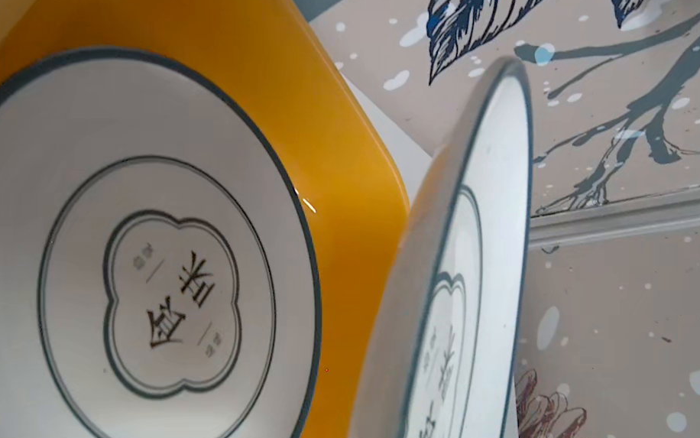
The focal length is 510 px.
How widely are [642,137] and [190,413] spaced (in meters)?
0.598

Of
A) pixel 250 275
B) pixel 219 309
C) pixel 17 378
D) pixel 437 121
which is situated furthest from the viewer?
pixel 437 121

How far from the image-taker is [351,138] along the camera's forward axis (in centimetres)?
31.6

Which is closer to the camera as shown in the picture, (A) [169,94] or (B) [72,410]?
(B) [72,410]

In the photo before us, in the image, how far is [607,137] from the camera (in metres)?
0.618

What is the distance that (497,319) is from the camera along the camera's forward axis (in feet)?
0.600

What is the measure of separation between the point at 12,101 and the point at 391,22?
12.88 inches

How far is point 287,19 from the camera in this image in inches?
10.36

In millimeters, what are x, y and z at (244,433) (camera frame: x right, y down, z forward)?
(-47, 90, 225)

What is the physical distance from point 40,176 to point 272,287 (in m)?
0.120

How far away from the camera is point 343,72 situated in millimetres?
478

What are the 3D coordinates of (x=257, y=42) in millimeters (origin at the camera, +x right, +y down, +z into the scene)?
(-48, -84, 269)

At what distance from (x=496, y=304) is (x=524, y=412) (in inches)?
27.73

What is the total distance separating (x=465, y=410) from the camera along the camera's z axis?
168 millimetres

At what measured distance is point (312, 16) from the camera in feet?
1.360

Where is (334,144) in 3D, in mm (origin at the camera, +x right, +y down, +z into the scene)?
(-10, -42, 318)

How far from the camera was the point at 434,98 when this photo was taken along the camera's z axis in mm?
535

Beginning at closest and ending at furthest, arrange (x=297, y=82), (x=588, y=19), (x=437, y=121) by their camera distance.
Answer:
1. (x=297, y=82)
2. (x=588, y=19)
3. (x=437, y=121)

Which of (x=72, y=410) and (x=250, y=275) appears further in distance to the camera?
(x=250, y=275)

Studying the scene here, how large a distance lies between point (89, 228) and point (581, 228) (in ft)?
2.545

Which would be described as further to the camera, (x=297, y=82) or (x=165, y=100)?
(x=297, y=82)

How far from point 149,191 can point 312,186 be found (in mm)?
143

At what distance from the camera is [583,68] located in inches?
19.78
